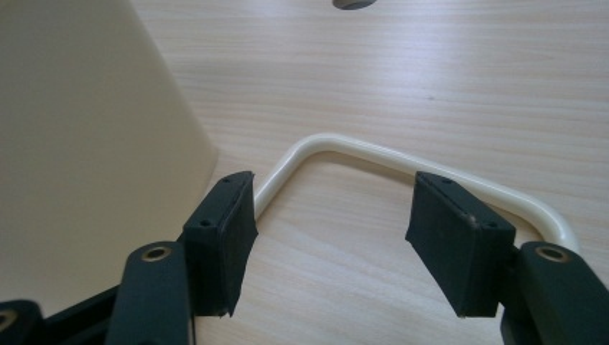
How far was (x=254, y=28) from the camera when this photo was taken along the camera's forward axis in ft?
1.096

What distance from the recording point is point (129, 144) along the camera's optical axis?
156 mm

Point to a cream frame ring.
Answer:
(402, 160)

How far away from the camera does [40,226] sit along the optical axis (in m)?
0.120

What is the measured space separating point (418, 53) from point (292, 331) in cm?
22.8

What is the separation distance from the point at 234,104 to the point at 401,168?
0.151 meters

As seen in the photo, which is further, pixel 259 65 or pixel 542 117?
pixel 259 65

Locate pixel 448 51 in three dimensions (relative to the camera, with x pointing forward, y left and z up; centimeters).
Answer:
(25.1, -11.8, 9.9)

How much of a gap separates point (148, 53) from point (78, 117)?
52 mm

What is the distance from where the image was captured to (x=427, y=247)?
0.092 metres

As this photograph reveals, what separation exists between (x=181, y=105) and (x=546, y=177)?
217 mm

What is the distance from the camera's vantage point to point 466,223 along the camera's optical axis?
0.074 meters

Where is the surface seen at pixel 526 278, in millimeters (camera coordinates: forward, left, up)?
(63, -45, -21)

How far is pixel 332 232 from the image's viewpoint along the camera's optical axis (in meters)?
0.182

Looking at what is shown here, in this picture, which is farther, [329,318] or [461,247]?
[329,318]

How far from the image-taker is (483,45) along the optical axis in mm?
246

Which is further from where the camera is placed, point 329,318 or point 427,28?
point 427,28

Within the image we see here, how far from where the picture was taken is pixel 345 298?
160 mm
